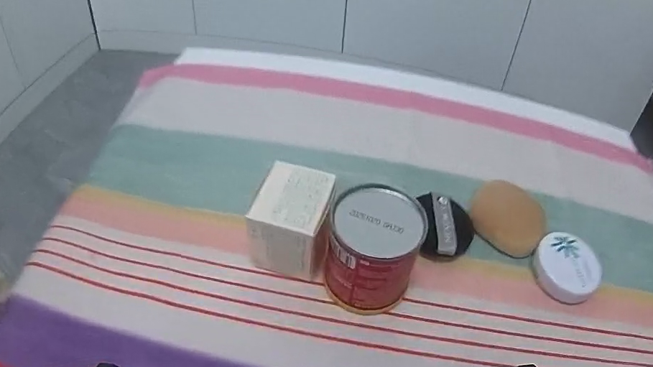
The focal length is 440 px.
Operator: After rotating the frame by 180°, which direction from the black round puff, right or left, would you look to find the white round compact?
A: left
B: right
Robot: A
Operator: If I tell a helper to swap the black round puff with the white round compact, in which direction would they carry the black round puff across the image, left or right?
A: left
B: right
Robot: B
